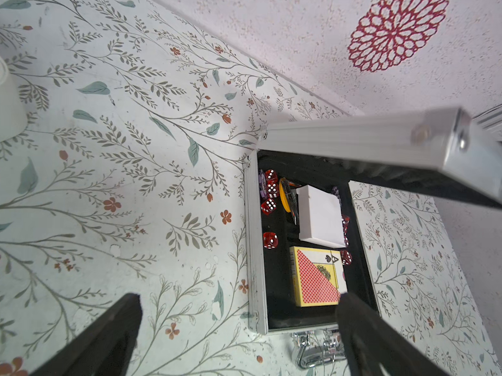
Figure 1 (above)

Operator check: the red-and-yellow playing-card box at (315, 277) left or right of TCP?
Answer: Right.
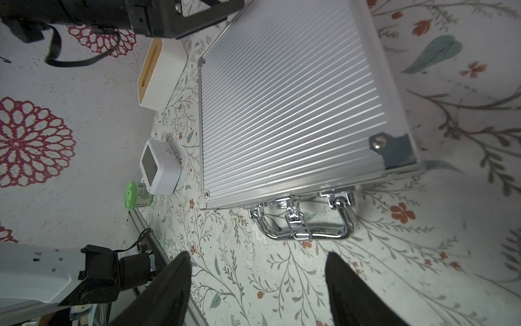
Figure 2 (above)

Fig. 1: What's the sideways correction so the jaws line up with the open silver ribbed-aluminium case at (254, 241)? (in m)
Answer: Right 0.012 metres.
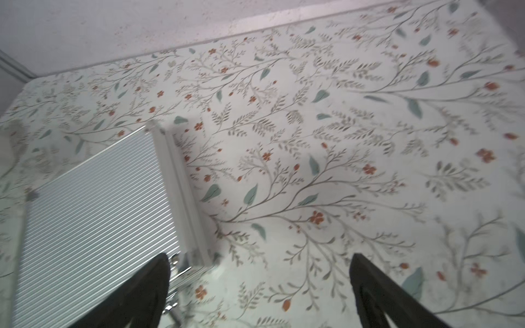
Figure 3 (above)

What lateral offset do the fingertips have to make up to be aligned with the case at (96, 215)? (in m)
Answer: Left 0.207 metres.
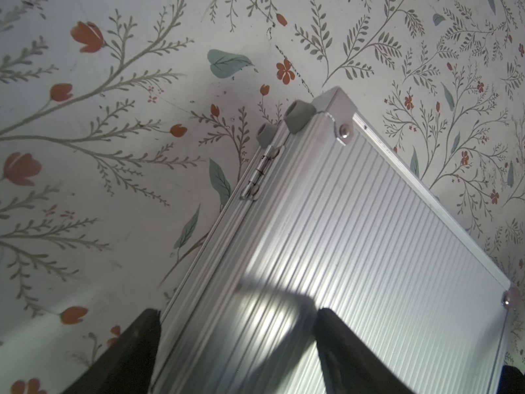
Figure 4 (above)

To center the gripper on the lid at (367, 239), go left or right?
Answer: Right.
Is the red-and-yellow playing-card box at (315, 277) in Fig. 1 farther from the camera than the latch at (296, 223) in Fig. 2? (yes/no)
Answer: Yes.
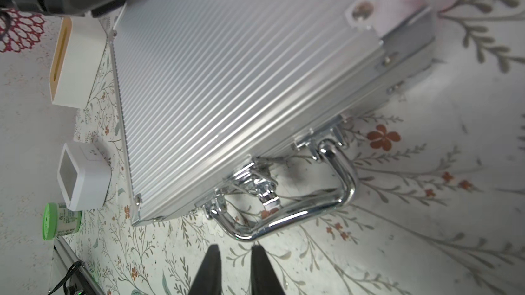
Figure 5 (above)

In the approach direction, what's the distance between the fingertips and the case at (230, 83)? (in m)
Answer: 0.055 metres.
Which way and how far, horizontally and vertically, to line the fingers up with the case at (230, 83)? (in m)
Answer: Left 0.004 metres, up 0.061 metres.
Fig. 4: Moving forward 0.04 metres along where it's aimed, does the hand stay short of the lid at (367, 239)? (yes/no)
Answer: No.
